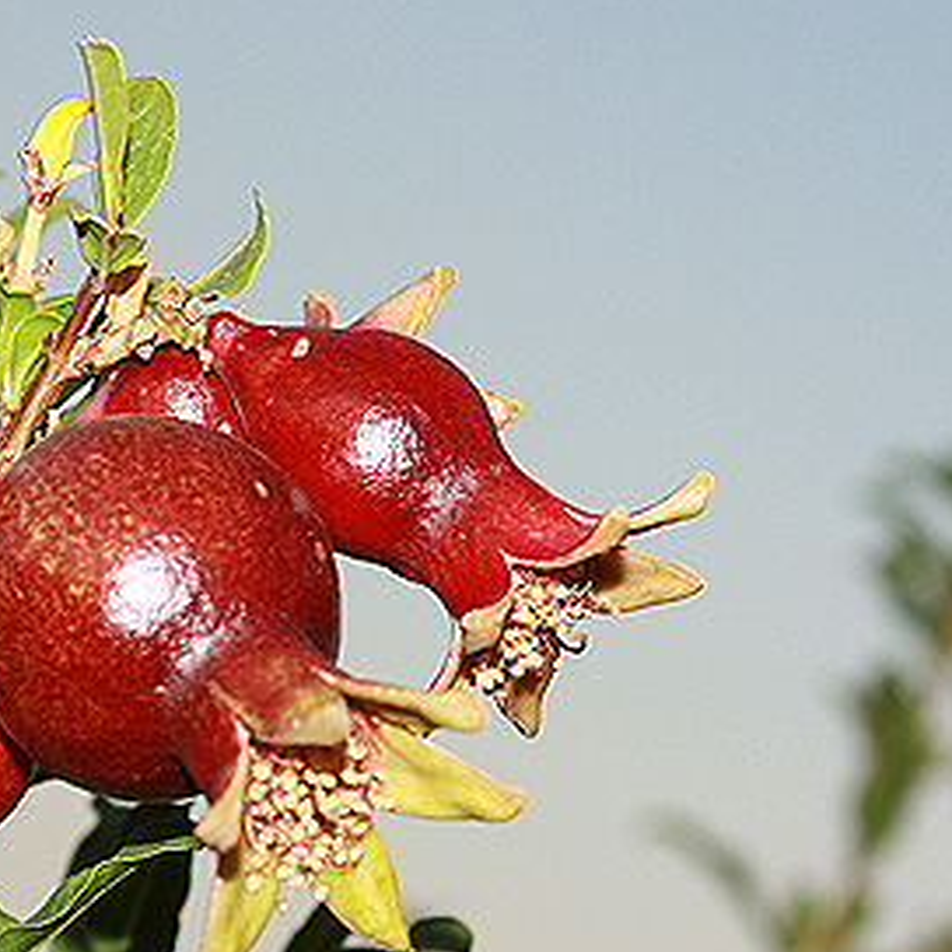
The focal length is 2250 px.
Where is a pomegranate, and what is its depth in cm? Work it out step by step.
Position in the image: (204, 666)
Opposite edges: (22, 456), (407, 946)
Size in pixels = sqrt((407 - 22)**2 + (946 - 456)**2) = 623 px
True size ~ 4.9 cm
Distance from the camera = focal length * true size / size in pixels = 2250 * 4.9 / 623 = 17.7 cm
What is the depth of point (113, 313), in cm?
20.0
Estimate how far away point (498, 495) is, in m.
0.194
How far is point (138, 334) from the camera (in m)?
0.201
